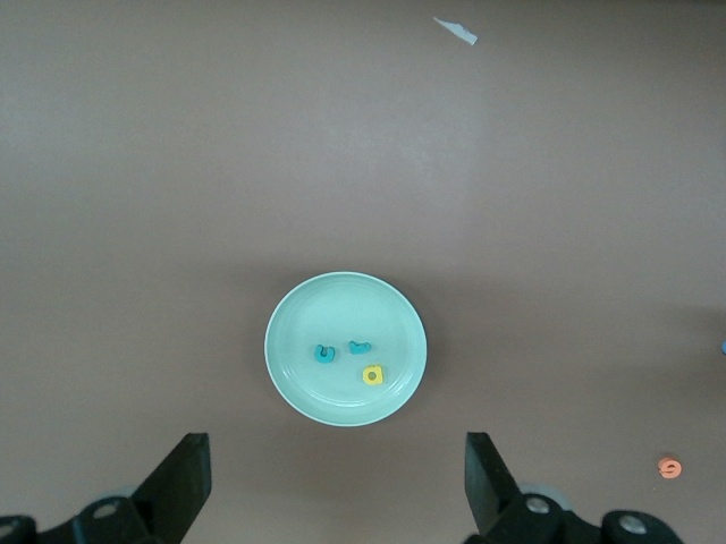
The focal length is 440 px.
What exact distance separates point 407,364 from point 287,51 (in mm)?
399

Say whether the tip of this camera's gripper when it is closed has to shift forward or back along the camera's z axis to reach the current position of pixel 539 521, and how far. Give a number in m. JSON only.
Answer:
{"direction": "back", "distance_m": 0.066}

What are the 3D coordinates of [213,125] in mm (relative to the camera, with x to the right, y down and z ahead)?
(-182, -181, 521)

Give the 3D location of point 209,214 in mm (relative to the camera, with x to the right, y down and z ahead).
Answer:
(-193, -77, 539)

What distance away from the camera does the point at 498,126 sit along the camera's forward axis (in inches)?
20.07

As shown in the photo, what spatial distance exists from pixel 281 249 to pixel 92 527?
1.499ft

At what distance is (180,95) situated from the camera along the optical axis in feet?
1.695

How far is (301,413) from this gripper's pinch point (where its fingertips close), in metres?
0.438

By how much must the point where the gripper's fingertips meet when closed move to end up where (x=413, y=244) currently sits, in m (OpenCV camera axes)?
(0.068, -0.102, 0.373)

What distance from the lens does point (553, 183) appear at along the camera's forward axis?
20.41 inches

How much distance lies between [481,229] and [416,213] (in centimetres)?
8.0

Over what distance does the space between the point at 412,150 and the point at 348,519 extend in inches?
19.62

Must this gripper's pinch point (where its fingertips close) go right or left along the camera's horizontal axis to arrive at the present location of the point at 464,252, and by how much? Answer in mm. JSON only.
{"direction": "right", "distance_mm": 130}

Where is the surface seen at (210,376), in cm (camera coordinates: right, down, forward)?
(-20.5, 13.1, 57.5)

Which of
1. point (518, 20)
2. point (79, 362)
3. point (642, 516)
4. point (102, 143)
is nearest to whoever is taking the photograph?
point (642, 516)

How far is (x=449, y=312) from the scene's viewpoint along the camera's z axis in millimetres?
549

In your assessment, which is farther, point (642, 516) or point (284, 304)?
point (284, 304)

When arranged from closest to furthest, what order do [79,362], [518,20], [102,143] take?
[518,20], [102,143], [79,362]

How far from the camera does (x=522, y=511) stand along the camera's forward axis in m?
0.103

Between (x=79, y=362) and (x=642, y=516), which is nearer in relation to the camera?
(x=642, y=516)

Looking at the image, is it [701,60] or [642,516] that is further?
[701,60]

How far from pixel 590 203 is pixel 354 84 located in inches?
12.28

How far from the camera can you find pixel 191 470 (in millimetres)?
135

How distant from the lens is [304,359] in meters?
0.561

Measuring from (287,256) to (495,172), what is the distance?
270mm

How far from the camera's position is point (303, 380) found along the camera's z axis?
22.16 inches

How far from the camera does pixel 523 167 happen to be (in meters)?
0.517
